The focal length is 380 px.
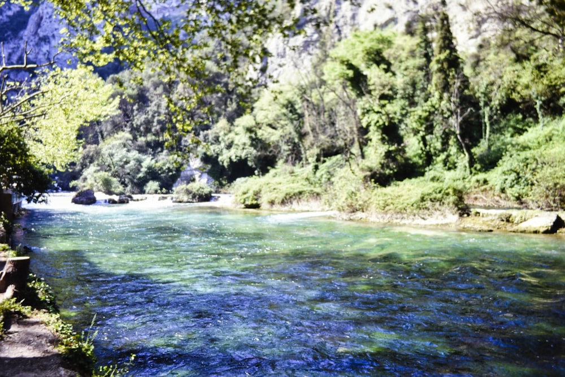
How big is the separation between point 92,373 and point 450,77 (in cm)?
3428

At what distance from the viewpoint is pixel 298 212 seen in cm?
2748

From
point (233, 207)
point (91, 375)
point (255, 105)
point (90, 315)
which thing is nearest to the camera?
point (91, 375)

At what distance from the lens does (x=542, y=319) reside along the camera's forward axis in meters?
6.45

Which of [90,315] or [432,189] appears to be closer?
[90,315]

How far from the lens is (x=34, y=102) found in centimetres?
2233

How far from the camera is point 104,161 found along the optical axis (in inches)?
2249

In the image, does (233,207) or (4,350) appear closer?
(4,350)

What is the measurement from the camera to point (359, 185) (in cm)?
2492

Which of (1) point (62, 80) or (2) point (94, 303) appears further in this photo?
(1) point (62, 80)

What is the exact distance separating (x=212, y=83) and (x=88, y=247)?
36.8 ft

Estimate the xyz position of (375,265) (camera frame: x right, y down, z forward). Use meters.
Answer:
(2.62, 2.18, 10.70)

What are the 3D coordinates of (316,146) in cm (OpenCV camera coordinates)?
(332, -406, 3684)

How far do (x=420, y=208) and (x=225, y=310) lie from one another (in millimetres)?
14460

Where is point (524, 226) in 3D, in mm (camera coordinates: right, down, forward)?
(9907, 1553, 15562)

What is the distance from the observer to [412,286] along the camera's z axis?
28.1ft

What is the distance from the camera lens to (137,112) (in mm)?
68500

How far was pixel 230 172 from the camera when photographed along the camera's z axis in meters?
53.0

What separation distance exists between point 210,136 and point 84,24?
5068 centimetres

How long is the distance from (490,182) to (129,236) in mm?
23322

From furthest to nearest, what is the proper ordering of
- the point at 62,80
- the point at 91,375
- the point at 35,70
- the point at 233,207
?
the point at 233,207 > the point at 62,80 > the point at 35,70 > the point at 91,375

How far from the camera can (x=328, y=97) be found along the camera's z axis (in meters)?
47.8

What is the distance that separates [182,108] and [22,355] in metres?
3.93
